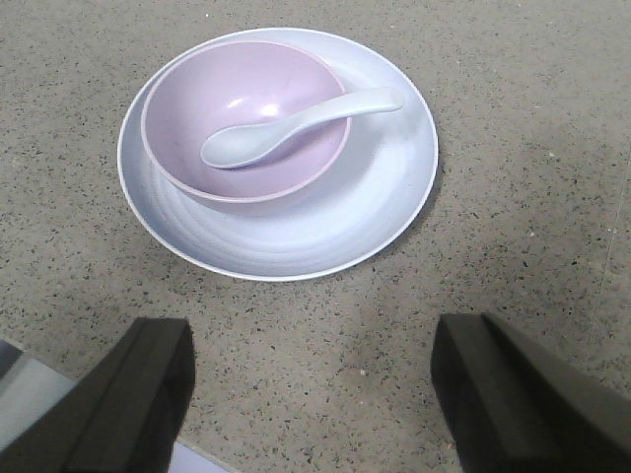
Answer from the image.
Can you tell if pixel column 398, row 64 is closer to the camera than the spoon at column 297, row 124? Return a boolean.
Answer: false
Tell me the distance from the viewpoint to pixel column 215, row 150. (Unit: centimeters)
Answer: Roughly 36.4 centimeters.
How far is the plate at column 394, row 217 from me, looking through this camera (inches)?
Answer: Looks like 12.9 inches.
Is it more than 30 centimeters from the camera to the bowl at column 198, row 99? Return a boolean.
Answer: true
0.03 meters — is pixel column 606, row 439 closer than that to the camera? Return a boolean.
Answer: false
